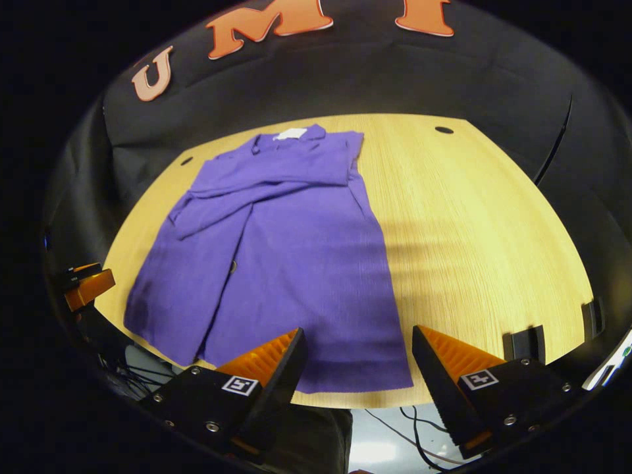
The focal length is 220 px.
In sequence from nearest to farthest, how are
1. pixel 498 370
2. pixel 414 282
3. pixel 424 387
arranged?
pixel 498 370 < pixel 424 387 < pixel 414 282

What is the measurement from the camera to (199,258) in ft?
0.899

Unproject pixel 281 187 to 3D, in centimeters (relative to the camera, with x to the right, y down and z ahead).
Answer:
(-5.5, -8.7, 32.0)

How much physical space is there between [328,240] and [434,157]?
12.22 inches

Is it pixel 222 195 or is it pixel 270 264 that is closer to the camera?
pixel 270 264

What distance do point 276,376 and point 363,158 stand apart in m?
0.409

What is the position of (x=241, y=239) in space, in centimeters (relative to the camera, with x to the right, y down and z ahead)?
(-10.2, 0.3, 28.1)

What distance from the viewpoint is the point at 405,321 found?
0.183 m

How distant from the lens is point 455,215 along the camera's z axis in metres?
0.253

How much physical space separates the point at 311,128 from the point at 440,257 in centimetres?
47.7

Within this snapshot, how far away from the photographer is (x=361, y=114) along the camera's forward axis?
1.878 ft

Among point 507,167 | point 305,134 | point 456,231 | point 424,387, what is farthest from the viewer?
point 305,134

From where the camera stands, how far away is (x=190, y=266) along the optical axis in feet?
0.883

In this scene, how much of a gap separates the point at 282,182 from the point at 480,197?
32.7 cm

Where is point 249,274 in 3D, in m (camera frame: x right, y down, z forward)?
(-0.082, 0.050, 0.245)

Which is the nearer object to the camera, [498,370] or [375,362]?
[498,370]

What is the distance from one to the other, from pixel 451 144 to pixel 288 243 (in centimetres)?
45.4

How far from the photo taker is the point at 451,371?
0.222 ft

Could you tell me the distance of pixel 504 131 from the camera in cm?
42.9

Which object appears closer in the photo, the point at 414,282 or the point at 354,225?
the point at 414,282

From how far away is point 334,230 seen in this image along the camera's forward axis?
26.5 centimetres

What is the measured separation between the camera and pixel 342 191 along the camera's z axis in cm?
31.0

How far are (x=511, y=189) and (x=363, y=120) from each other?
1.516 ft
